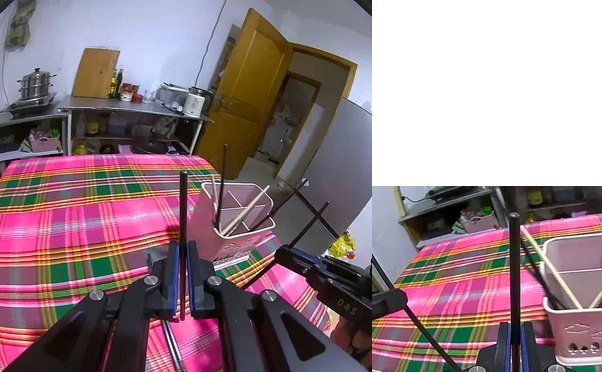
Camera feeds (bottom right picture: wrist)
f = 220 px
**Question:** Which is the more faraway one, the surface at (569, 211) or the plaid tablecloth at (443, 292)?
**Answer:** The surface at (569, 211).

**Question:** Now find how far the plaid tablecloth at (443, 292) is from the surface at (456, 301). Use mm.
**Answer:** 57 mm.

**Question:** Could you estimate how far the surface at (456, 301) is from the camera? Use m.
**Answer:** 0.452 m.

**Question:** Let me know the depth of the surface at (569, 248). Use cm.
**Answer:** 25.7 cm.

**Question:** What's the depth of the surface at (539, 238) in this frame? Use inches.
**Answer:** 21.3 in.

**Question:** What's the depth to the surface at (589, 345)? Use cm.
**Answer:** 22.9 cm.

